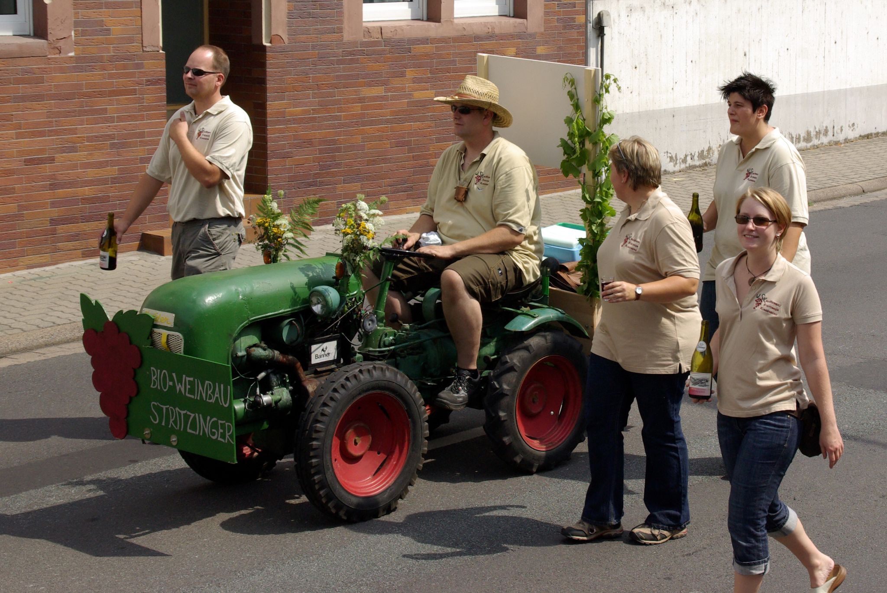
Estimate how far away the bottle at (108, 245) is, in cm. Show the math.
Opposite edges: (109, 212), (109, 270)
Physical span: about 27.0 cm
Span in the image = 270 - 212 = 58 px
Focal length: about 1780 px
Distance = focal length * physical span / span in the image = 1780 * 27.0 / 58 = 828.6 cm
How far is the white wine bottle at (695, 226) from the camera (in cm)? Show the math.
Opposite edges: (692, 193), (702, 250)
Physical span: about 26.8 cm
Span in the image = sqrt((702 - 692)^2 + (250 - 193)^2) = 58 px
Distance = focal length * physical span / span in the image = 1780 * 26.8 / 58 = 822.5 cm
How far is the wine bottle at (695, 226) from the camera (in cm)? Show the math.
Opposite edges: (692, 194), (701, 250)
Physical span: about 26.5 cm
Span in the image = sqrt((701 - 692)^2 + (250 - 194)^2) = 57 px
Distance = focal length * physical span / span in the image = 1780 * 26.5 / 57 = 827.5 cm
